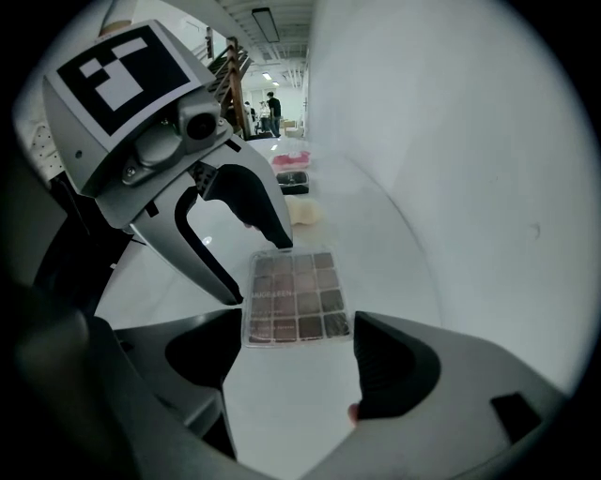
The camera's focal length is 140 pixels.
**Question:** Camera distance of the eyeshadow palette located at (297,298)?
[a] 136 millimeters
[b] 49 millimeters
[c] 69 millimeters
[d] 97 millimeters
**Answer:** [d]

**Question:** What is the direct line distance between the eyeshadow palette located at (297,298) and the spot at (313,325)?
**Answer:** 22 millimeters.

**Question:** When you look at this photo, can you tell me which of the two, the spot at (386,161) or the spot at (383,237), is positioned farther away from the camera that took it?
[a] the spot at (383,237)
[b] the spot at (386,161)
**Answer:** [b]

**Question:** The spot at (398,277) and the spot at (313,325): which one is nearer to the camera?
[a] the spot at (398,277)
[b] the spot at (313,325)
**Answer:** [b]

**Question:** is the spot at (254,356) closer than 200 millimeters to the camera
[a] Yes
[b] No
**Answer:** [a]

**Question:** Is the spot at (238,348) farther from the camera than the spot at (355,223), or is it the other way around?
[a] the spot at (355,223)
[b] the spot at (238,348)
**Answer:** [a]

